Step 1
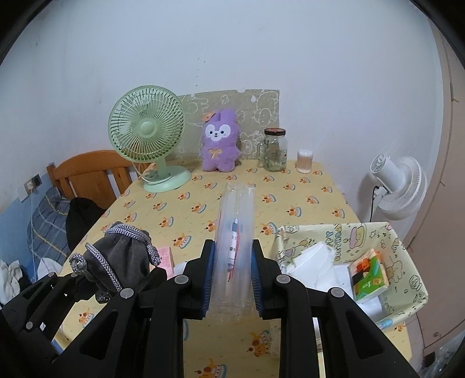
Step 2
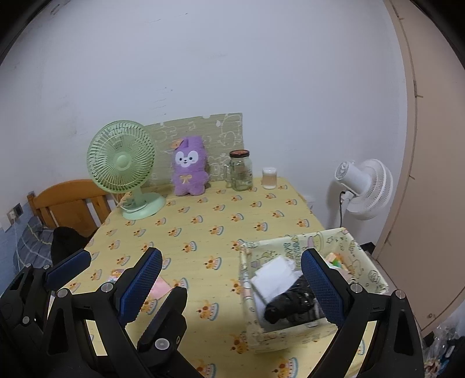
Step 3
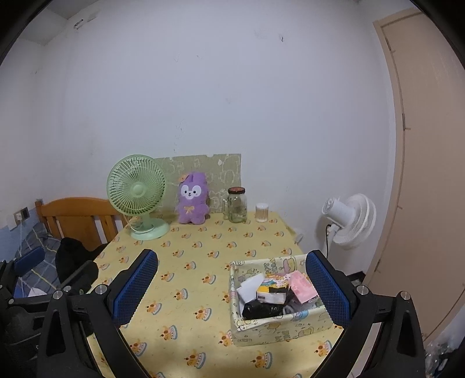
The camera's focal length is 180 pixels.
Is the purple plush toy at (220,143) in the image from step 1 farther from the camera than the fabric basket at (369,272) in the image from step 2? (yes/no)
yes
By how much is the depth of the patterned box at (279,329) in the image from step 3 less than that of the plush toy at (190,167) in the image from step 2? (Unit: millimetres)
403 millimeters
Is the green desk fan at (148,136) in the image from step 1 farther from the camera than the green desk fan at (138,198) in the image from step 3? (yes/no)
no
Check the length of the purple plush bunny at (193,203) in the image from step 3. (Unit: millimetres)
228 millimeters
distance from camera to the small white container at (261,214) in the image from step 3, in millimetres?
761 millimeters
